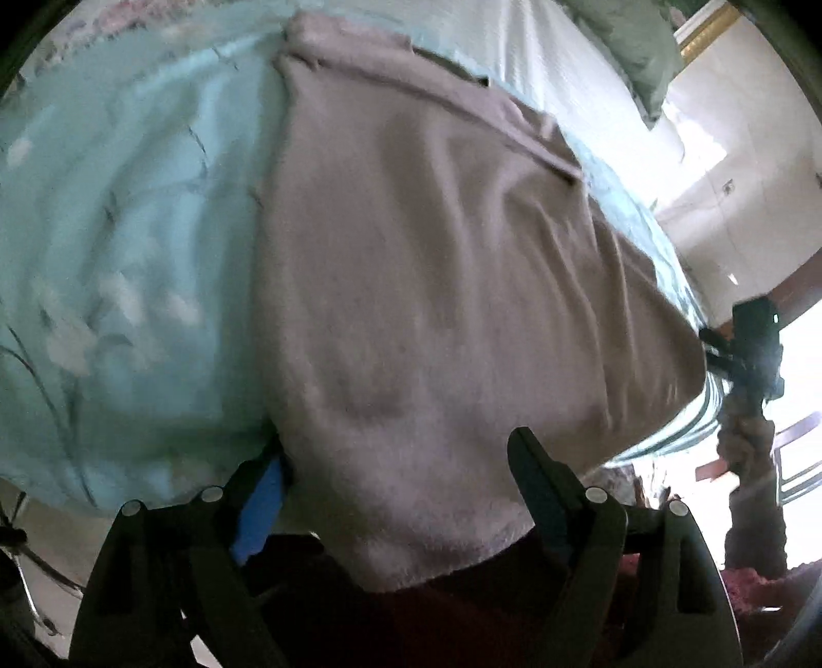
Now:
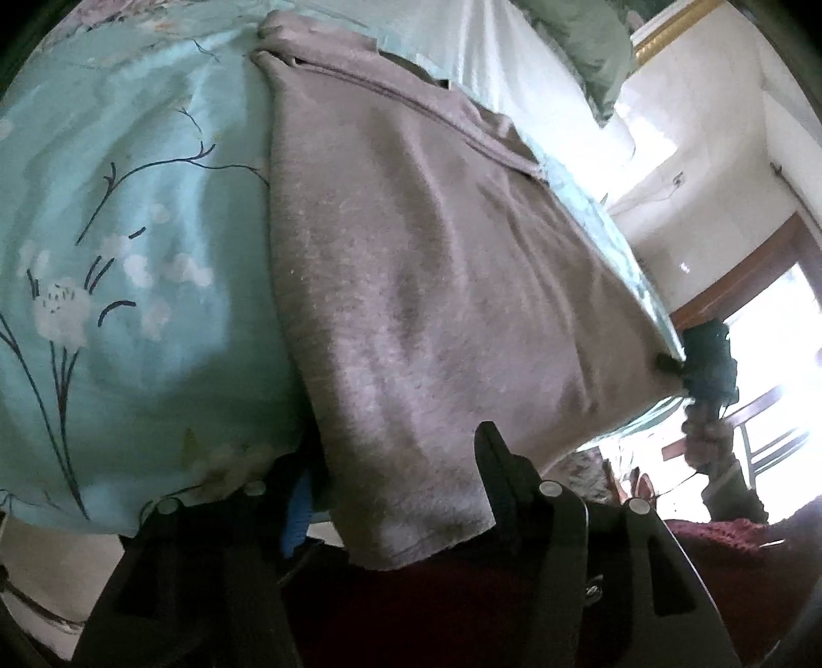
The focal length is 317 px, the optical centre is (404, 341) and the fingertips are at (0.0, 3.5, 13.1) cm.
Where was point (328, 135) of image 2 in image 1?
[339, 146]
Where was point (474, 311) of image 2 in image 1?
[484, 335]
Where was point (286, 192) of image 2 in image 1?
[279, 217]
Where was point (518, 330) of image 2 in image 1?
[537, 356]
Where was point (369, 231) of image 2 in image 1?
[366, 254]
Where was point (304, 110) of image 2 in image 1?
[316, 119]
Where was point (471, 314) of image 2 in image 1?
[480, 339]
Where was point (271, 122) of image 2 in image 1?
[279, 136]
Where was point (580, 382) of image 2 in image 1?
[604, 400]
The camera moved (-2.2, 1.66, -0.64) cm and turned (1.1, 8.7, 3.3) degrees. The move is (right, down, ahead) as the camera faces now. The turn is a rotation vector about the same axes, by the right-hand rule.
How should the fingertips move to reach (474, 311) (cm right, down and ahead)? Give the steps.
Same point in image 1: (484, 335)
Lens distortion: small
Corrected for the turn = (484, 335) rotated by (-1.1, -8.7, -3.3) degrees = (434, 338)
Shift in x = 434 - 474 = -40 px
Pixels from centre = 434 - 404 = 30 px
Depth = (focal length * move right - pixels from centre * move ahead) / shift = (317 * (-2.2) - 30 * (-0.64)) / (-40) = (-697.4 - (-19.2)) / (-40) = -678.2 / (-40) = 17.0 cm
Right of the camera = (x - centre x) * depth / focal length = (474 - 404) * 17.0 / 317 = 3.8 cm
Down from the camera = (y - centre y) * depth / focal length = (311 - 341) * 17.0 / 317 = -1.6 cm
From the fingertips = (right, down, depth) - fingertips = (3.8, -1.6, 17.0) - (0.0, 3.5, 13.1) = (3.8, -5.1, 3.9) cm
Between the fingers? no
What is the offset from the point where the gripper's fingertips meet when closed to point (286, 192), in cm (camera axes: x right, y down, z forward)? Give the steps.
Same point in image 1: (279, 217)
Lens distortion: large, but it mostly cancels out here
Corrected for the turn = (279, 217) rotated by (-1.1, -8.7, -3.3) degrees = (213, 224)
Shift in x = 213 - 286 = -73 px
Pixels from centre = 213 - 404 = -191 px
Depth = (focal length * move right - pixels from centre * move ahead) / shift = (317 * (-2.2) - (-191) * (-0.64)) / (-73) = (-697.4 - 122.24) / (-73) = -819.64 / (-73) = 11.2 cm
Right of the camera ≈ -4.8 cm
Down from the camera ≈ -6.0 cm
From the fingertips = (right, down, depth) - fingertips = (-4.8, -6.0, 11.2) - (0.0, 3.5, 13.1) = (-4.8, -9.5, -1.9) cm
Between the fingers? no
